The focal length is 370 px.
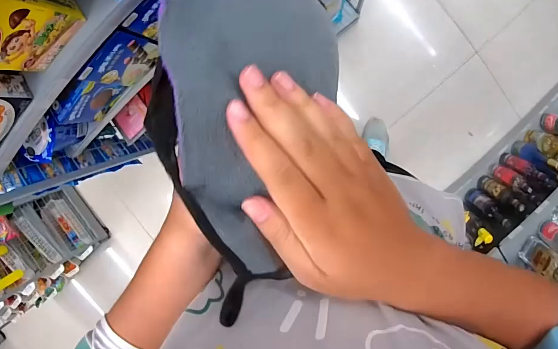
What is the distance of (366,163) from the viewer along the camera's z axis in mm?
238

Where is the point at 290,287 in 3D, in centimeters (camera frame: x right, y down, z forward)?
(1.0, 9.3, 29.3)

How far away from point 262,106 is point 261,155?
0.028 metres

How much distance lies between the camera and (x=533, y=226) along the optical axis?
3.135 ft

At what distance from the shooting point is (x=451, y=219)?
0.476 m

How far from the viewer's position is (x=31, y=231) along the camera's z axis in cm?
126.3

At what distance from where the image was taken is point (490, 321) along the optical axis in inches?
9.76

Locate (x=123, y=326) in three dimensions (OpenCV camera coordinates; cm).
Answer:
(-14.7, 14.8, 30.8)

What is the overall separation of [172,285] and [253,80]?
0.598ft

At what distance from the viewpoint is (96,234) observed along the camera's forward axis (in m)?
1.540

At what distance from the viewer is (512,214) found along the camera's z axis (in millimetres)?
1106

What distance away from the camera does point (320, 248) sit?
225 millimetres

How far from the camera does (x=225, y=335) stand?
0.255 meters

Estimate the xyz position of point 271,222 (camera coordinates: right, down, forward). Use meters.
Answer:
(-0.005, 0.030, 0.230)

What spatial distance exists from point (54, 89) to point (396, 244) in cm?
39.8

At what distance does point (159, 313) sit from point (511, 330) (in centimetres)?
30.4
